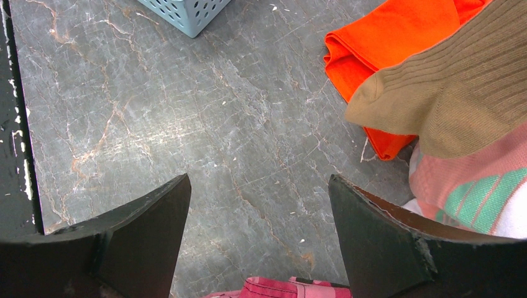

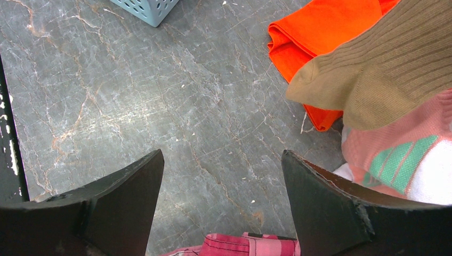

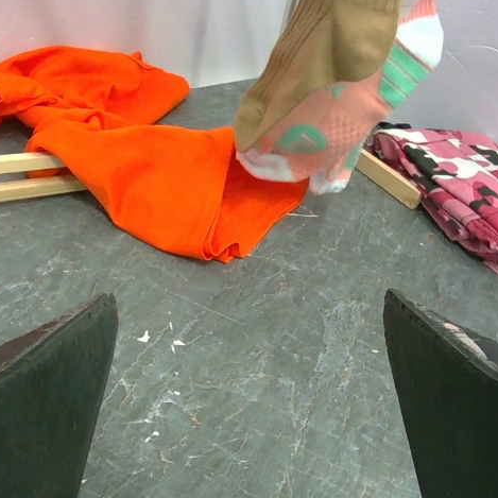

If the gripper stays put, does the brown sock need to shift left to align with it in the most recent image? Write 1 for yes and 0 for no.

1

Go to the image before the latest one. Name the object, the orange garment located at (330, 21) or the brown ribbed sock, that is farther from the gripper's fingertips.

orange garment

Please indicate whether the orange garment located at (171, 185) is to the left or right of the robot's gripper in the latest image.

left

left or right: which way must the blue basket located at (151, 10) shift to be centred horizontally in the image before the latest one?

right

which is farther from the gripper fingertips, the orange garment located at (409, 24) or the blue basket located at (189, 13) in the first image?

orange garment

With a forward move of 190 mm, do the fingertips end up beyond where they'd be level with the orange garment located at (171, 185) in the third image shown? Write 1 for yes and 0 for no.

0

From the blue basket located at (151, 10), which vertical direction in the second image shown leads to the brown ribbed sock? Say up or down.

down

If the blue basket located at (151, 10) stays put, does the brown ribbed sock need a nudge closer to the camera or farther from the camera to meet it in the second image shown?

farther

